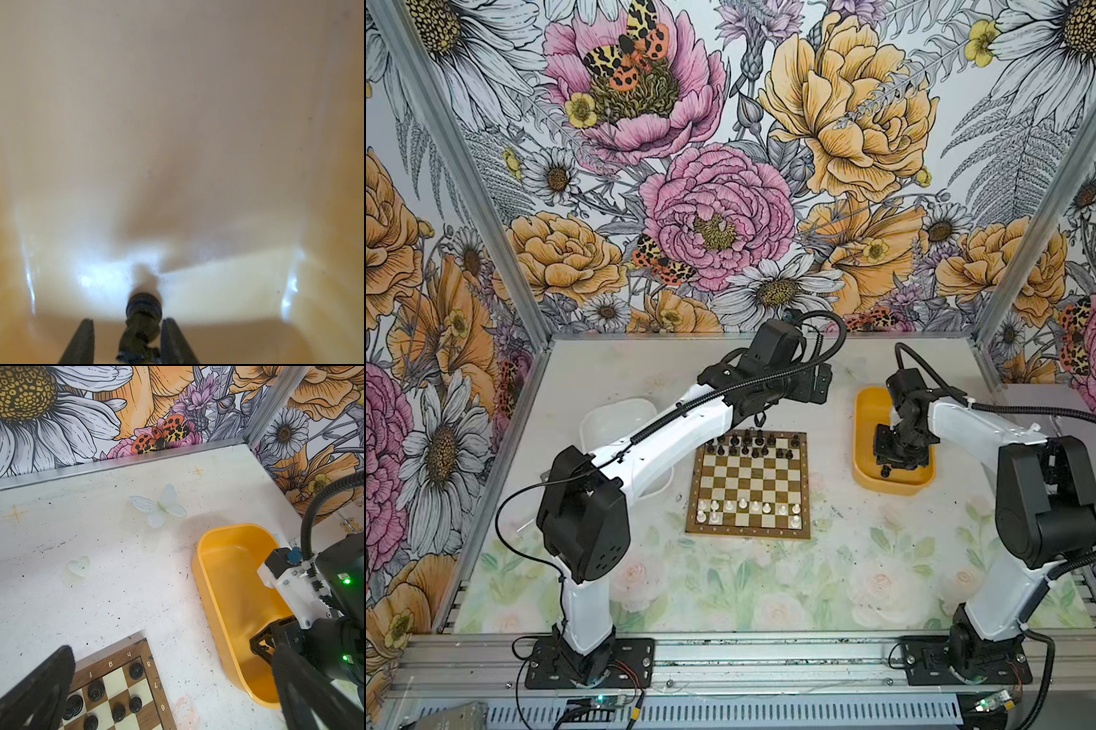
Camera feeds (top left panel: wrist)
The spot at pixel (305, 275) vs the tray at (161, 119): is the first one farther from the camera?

Yes.

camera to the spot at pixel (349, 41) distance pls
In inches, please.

4 inches.

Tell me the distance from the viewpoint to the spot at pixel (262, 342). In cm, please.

13 centimeters.

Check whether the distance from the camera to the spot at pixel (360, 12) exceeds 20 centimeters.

No.

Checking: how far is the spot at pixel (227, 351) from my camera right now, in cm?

13 centimeters.

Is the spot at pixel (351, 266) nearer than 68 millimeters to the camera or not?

No.

